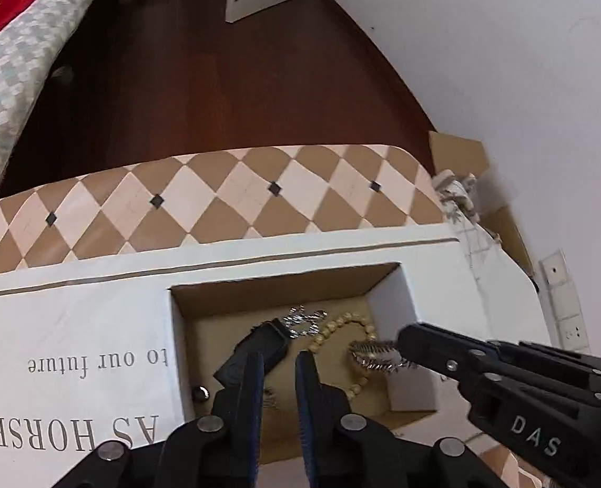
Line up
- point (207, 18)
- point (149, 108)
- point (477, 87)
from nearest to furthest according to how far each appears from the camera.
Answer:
point (477, 87)
point (149, 108)
point (207, 18)

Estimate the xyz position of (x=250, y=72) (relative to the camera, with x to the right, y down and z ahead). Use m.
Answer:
(-0.186, -0.687, 1.146)

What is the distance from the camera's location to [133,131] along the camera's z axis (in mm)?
895

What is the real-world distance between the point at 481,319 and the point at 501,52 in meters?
0.89

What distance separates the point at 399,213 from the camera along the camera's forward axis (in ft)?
1.21

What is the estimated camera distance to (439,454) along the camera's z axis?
0.06 m

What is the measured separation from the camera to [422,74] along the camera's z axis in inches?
43.72

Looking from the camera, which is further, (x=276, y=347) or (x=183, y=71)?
(x=183, y=71)

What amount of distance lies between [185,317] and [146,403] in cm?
8.2

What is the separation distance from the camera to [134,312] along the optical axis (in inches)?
9.86

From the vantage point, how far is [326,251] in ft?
1.05

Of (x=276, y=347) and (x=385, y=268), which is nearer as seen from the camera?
(x=276, y=347)

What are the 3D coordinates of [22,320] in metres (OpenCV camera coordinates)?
(-0.263, 0.066, 0.215)

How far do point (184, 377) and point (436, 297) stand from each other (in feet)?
0.87

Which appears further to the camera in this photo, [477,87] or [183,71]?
[183,71]

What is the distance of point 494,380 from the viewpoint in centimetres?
8.8

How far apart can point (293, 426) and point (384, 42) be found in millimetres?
1585

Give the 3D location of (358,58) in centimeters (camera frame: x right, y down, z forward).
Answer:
(30.3, -92.9, 140.0)

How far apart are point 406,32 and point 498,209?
859mm

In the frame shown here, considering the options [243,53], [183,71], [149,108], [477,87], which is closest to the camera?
[477,87]

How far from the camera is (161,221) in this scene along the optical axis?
0.966 ft

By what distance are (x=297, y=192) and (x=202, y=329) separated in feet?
0.57

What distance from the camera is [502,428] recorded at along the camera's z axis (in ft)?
0.23
